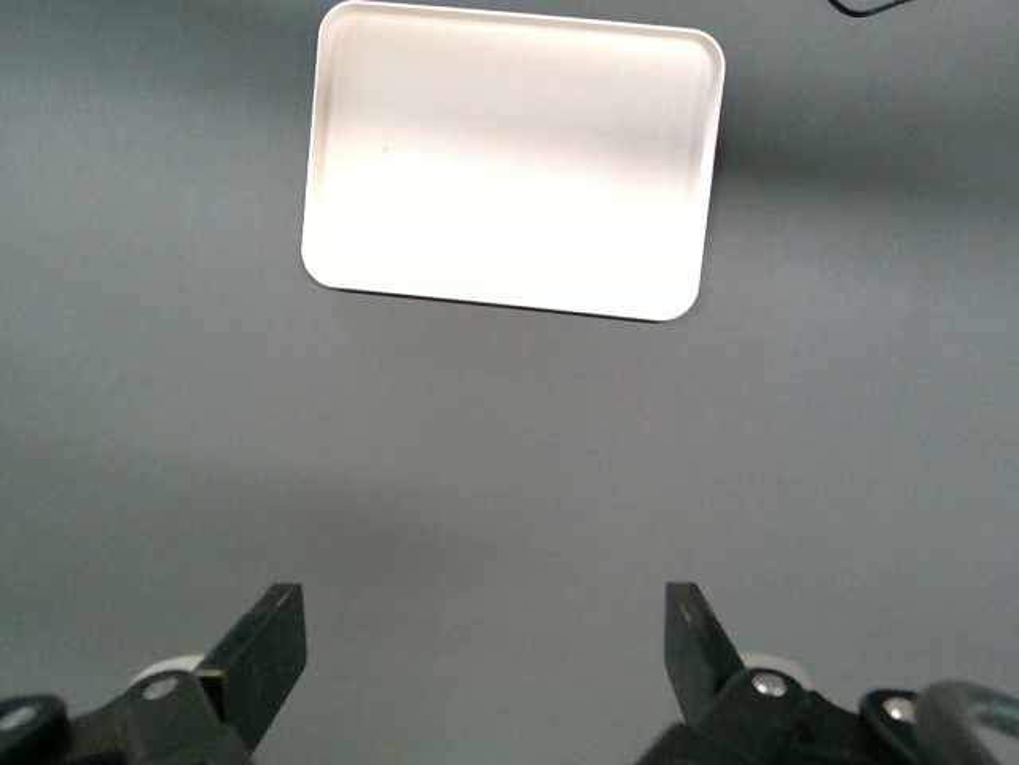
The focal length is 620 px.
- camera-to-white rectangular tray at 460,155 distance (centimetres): 56.8
